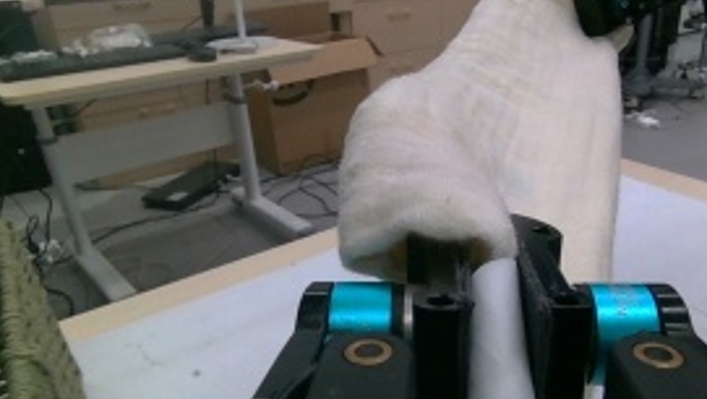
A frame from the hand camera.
**Question:** Find out if the surface at [63, 311] is farther than 0.7 meters from the camera
**Answer:** yes

**Question:** please estimate depth for the surface at [345, 376]
**Answer:** 0.07 meters

**Question:** Is it the surface at [650, 131] or the surface at [656, 243] that's closer to the camera?
**Answer:** the surface at [656, 243]

**Question:** How far away does the surface at [189, 230] sit from the point where this was shot?
**Answer:** 2.15 meters

**Question:** Is it more than 1 meter from the camera to the surface at [22, 27]?
**Answer:** yes

**Question:** Where along the depth axis is the surface at [228, 3], counting from the camera?
**Answer:** 2.36 meters

